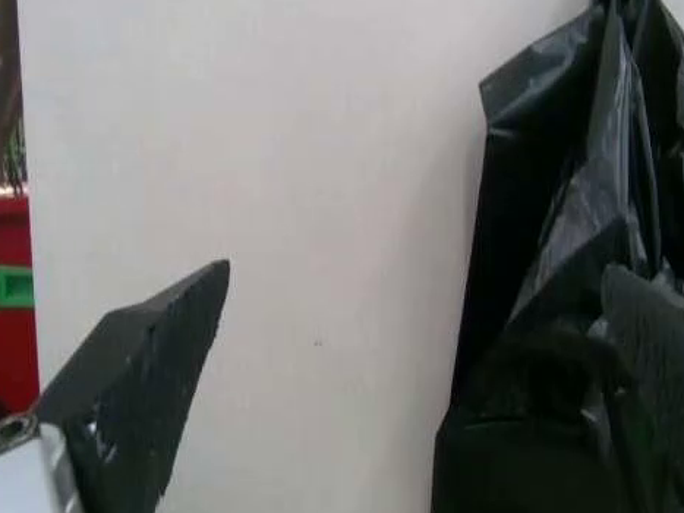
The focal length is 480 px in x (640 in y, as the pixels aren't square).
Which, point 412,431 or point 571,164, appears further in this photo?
point 412,431

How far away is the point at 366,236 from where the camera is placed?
1.583ft

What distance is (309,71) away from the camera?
0.469m

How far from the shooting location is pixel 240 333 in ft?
1.610

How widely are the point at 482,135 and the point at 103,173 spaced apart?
0.377 metres

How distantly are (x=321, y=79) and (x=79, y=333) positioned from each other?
0.308 meters

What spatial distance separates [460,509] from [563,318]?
17.1 cm

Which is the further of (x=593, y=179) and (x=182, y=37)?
(x=182, y=37)

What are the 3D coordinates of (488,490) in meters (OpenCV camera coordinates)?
(0.140, 0.167, 0.435)

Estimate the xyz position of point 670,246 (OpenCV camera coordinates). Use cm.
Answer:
(28.3, -0.6, 38.7)

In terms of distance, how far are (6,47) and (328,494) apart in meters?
0.711

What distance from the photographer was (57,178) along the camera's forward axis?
48.1 centimetres

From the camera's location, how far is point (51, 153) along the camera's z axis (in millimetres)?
479

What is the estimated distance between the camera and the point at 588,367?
40.7cm

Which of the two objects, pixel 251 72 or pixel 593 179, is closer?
pixel 593 179

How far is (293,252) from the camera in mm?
484

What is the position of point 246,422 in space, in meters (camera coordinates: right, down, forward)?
(-0.098, 0.131, 0.499)

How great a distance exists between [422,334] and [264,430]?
0.183m

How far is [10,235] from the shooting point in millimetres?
622

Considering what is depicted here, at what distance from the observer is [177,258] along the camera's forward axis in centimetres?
48.6

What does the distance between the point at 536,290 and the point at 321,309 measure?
211 millimetres
